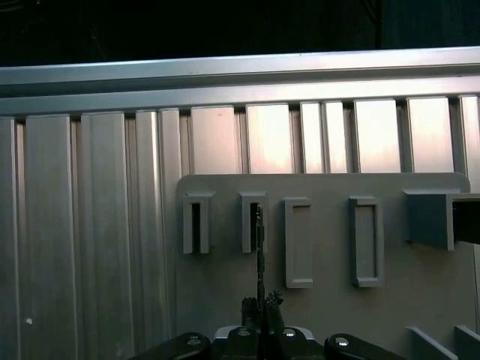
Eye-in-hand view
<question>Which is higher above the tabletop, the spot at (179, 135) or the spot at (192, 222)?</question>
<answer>The spot at (192, 222)</answer>
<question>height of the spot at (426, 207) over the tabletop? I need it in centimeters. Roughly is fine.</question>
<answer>3cm</answer>
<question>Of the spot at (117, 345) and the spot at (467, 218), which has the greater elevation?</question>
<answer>The spot at (467, 218)</answer>
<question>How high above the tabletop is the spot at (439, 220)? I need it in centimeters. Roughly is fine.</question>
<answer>4cm</answer>
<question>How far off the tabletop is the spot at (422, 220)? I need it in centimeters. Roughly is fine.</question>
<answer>2cm</answer>
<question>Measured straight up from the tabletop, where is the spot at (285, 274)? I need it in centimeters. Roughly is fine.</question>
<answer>2cm</answer>
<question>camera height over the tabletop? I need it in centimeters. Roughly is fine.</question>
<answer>21cm</answer>
